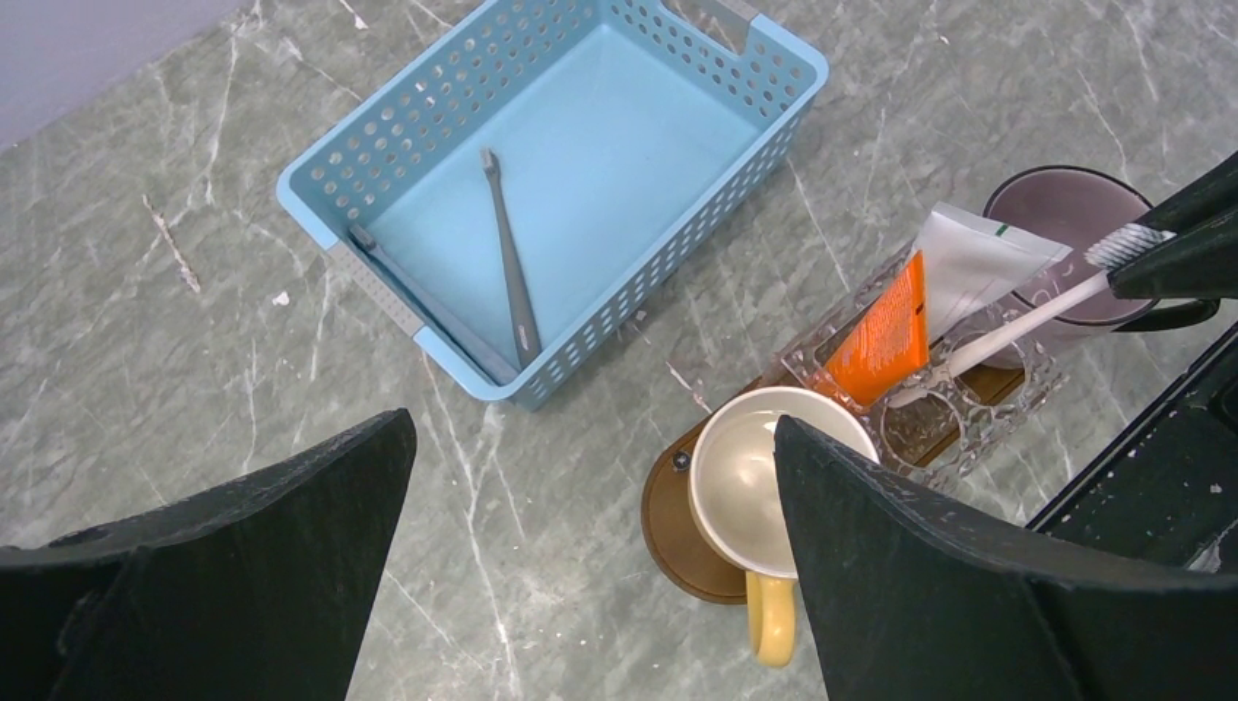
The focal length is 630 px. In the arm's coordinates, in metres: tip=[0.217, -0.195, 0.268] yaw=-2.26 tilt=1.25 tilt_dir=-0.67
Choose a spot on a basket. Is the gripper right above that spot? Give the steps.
Basket: pixel (380, 146)
Where the gripper would land: (625, 530)
Gap right in the image ≈ -0.165 m
Gap up in the image ≈ 0.243 m
Image right, in the arm's axes = (cos(yaw), sin(yaw)) = (cos(-2.26), sin(-2.26)) = (-0.636, -0.772)
Image up, in the arm's axes = (-sin(yaw), cos(yaw)) = (0.772, -0.636)
Move = gap right · image right + gap up · image up = -0.165 · (-0.636, -0.772) + 0.243 · (0.772, -0.636) = (0.293, -0.027) m
New position = tip + move = (0.217, -0.195) + (0.293, -0.027) = (0.510, -0.222) m
Length of the move = √(0.293² + (-0.027)²) = 0.294 m
Lined up (within 0.02 m)? 0.294 ≥ 0.02, so no
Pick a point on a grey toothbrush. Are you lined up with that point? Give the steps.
Grey toothbrush: pixel (507, 263)
Where the gripper would land: (625, 530)
Gap right in the image ≈ -0.084 m
Gap up in the image ≈ 0.179 m
Image right, in the arm's axes = (cos(yaw), sin(yaw)) = (cos(-2.26), sin(-2.26)) = (-0.636, -0.772)
Image up, in the arm's axes = (-sin(yaw), cos(yaw)) = (0.772, -0.636)
Move = gap right · image right + gap up · image up = -0.084 · (-0.636, -0.772) + 0.179 · (0.772, -0.636) = (0.192, -0.049) m
New position = tip + move = (0.217, -0.195) + (0.192, -0.049) = (0.409, -0.244) m
Length of the move = √(0.192² + (-0.049)²) = 0.198 m
Lined up (within 0.02 m)? 0.198 ≥ 0.02, so no
